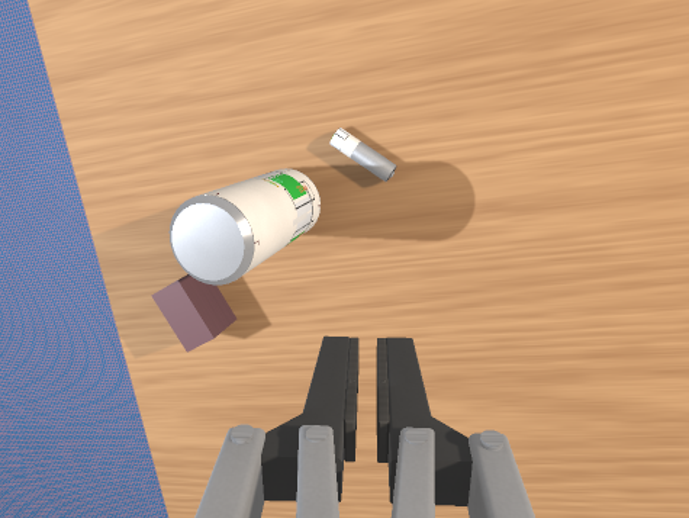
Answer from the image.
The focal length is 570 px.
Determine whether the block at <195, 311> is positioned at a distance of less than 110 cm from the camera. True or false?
true
